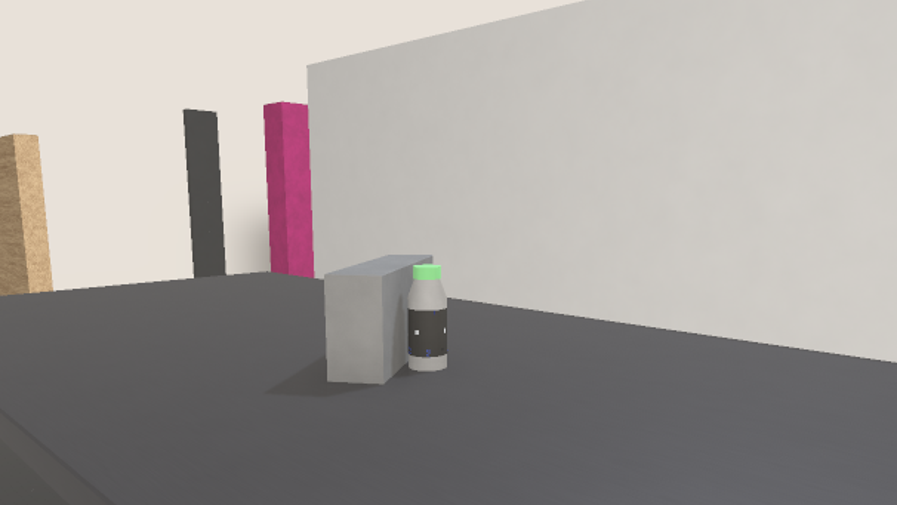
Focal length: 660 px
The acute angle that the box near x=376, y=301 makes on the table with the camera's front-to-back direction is 11°.
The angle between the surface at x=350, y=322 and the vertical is 0°.
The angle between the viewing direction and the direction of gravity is 85°.
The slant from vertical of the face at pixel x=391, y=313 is 0°.
